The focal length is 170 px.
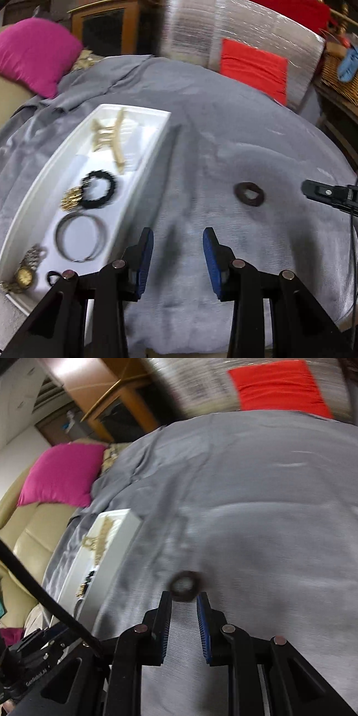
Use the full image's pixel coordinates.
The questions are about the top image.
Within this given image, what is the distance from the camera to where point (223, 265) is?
73mm

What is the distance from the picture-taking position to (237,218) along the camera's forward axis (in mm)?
207

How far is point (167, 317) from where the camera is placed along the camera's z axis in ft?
0.410

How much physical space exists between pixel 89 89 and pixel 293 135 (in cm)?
65.4

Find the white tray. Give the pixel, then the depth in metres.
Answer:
[147, 154], 0.205 metres

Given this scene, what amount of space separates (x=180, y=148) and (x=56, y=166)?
187mm

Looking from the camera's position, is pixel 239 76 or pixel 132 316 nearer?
pixel 132 316

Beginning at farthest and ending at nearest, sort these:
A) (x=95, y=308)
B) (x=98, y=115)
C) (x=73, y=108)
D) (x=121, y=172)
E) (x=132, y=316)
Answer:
(x=73, y=108), (x=98, y=115), (x=121, y=172), (x=132, y=316), (x=95, y=308)

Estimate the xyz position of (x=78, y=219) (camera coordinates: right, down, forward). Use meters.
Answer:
(-0.123, 0.048, 0.176)

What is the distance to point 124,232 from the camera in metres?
0.161

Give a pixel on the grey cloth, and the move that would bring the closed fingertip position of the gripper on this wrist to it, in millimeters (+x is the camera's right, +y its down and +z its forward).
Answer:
(232, 154), offset (104, -90, 182)

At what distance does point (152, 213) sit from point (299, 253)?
8.52 inches

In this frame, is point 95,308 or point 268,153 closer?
point 95,308

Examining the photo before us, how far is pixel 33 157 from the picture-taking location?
0.235m

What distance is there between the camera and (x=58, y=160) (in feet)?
0.647

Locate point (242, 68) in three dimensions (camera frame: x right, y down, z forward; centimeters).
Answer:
(33.1, -58.0, 70.1)

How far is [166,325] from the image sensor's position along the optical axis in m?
0.120

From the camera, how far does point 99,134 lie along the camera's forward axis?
0.733 feet

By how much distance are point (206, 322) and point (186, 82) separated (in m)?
0.629
